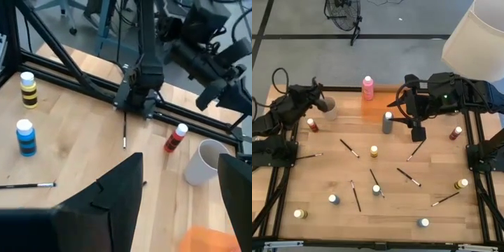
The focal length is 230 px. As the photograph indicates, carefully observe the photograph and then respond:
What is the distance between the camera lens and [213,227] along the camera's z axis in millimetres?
537

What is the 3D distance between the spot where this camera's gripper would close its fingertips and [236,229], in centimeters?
3.6

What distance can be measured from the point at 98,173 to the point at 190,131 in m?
0.33

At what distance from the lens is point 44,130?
0.60 metres

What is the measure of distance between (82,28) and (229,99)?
2295 millimetres

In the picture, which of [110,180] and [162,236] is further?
[162,236]

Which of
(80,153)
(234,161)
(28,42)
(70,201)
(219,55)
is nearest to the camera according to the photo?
(70,201)

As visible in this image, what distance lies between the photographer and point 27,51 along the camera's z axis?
0.73 meters

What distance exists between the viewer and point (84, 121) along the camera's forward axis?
649 mm

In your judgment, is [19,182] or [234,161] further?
[19,182]

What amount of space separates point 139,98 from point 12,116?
1.075 ft

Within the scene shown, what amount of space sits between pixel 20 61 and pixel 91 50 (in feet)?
5.24

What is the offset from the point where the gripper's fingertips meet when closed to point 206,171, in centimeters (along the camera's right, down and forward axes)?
(16.2, 9.1, 41.1)

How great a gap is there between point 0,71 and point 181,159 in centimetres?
55.4

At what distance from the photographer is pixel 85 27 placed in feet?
7.92

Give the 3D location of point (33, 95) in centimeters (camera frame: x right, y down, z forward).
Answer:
(-22.6, -7.6, 60.6)

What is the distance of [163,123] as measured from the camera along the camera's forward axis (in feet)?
2.33

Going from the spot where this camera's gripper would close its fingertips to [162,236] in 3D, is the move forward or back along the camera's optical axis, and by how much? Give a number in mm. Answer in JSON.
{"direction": "forward", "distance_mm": 397}

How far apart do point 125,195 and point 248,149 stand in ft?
7.04

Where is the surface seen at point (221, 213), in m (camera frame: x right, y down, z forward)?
(0.249, 0.230, 0.563)

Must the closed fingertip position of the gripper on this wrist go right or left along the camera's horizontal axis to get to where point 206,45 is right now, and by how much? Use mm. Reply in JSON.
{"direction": "right", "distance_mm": 121}

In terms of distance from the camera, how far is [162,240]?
0.50 m

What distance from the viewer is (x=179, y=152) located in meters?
0.66

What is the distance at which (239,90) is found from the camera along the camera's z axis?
0.38m

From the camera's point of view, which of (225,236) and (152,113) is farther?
(152,113)

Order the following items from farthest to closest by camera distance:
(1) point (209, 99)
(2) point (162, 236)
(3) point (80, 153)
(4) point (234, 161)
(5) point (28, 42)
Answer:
(5) point (28, 42) → (3) point (80, 153) → (2) point (162, 236) → (1) point (209, 99) → (4) point (234, 161)

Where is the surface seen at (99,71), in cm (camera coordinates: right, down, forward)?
(-8.5, -18.3, 78.8)
